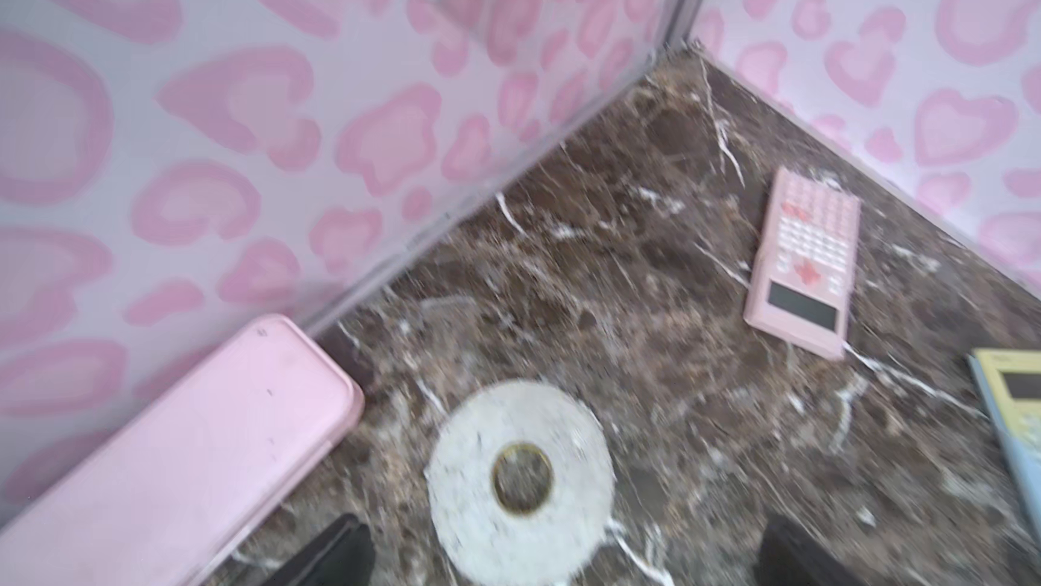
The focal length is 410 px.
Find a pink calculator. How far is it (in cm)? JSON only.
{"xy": [805, 257], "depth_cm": 35.1}
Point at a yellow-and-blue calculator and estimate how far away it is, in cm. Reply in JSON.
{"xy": [1038, 436], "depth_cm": 30.7}
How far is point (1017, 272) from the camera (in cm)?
39.3
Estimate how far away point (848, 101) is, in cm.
43.2
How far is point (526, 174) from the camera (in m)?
0.376
